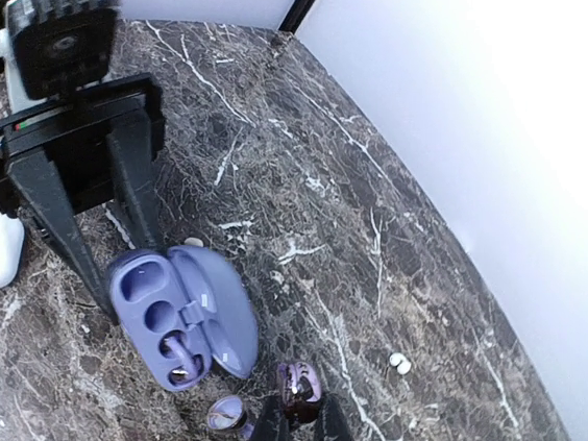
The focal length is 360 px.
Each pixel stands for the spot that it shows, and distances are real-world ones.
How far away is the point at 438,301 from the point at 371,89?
1.439ft

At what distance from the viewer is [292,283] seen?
0.368 metres

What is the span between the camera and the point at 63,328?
23.2 centimetres

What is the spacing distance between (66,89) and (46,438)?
0.774ft

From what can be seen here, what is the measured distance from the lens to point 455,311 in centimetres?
47.5

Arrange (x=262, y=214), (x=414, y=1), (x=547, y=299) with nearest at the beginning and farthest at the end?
1. (x=262, y=214)
2. (x=547, y=299)
3. (x=414, y=1)

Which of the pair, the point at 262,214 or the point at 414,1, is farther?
the point at 414,1

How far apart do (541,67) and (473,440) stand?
55.8 centimetres

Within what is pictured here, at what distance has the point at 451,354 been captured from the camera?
0.423 metres

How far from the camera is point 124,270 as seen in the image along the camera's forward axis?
0.379ft

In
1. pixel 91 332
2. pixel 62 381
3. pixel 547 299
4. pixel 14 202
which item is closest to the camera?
pixel 14 202

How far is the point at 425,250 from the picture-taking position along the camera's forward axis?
1.701ft

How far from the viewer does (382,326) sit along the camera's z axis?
1.292ft

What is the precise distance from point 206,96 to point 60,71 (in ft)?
1.284

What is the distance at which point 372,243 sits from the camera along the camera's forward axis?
0.465 meters

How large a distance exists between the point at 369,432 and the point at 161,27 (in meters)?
0.651

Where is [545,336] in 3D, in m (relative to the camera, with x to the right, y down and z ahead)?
(0.460, 0.209, 0.517)

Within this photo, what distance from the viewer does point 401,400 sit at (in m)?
0.347

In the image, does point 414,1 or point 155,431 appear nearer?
point 155,431

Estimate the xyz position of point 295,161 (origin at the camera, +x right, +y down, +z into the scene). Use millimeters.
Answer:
(2, -80, 481)

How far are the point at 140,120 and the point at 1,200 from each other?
0.087 metres

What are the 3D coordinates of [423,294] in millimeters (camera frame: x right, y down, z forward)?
(177, 101, 459)

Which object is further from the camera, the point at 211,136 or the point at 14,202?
the point at 211,136
